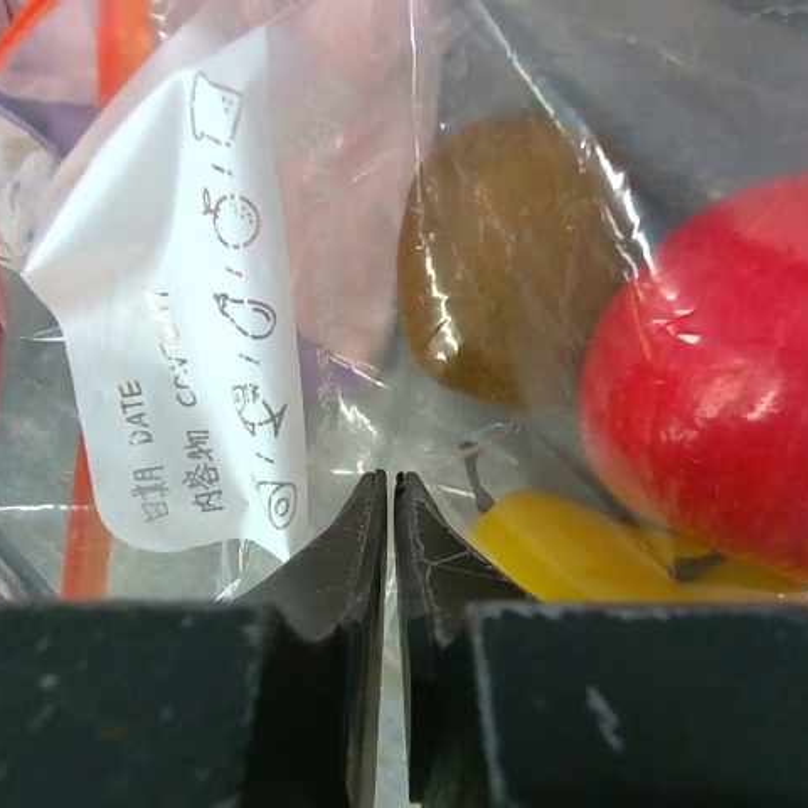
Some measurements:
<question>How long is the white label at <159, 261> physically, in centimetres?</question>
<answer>8.5</answer>
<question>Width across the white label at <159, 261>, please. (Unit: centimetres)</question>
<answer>4.5</answer>
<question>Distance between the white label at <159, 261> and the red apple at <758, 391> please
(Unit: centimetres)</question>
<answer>10.6</answer>
